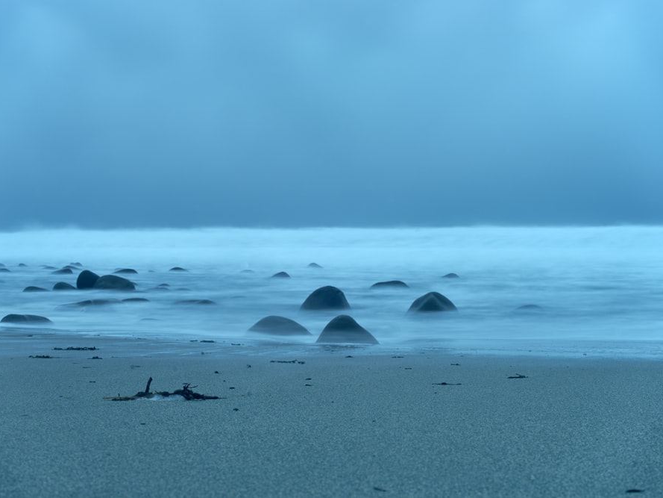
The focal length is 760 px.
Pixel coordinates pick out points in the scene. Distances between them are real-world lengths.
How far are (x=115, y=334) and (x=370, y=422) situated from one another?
21.3 feet

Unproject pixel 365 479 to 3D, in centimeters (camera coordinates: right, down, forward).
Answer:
(11, 73, 242)

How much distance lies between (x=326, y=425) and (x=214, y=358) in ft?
9.96

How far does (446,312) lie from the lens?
12.3 meters

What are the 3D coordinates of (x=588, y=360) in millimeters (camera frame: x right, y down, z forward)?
(2011, 871, 5992)

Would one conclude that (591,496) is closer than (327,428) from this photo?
Yes

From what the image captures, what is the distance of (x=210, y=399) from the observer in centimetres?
388

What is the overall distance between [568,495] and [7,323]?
9.47m

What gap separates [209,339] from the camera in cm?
876

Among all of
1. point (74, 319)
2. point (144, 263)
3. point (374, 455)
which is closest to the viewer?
point (374, 455)

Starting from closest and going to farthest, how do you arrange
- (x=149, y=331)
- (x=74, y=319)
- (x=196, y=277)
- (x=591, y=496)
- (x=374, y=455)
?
(x=591, y=496) < (x=374, y=455) < (x=149, y=331) < (x=74, y=319) < (x=196, y=277)

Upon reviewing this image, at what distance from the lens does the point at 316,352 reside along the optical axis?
22.4ft

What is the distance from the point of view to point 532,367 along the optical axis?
17.8ft

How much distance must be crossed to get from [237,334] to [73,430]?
6832mm

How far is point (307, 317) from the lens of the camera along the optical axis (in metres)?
12.2

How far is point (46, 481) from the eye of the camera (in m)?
2.36

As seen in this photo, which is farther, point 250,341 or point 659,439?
point 250,341

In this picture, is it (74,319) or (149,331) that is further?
(74,319)

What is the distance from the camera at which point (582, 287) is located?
61.7ft

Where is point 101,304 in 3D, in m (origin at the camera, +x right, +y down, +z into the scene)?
(-4.04, 0.98, 13.31)

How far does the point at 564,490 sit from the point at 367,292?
15.2 m

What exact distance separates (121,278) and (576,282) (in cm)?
1166

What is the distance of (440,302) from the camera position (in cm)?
1250
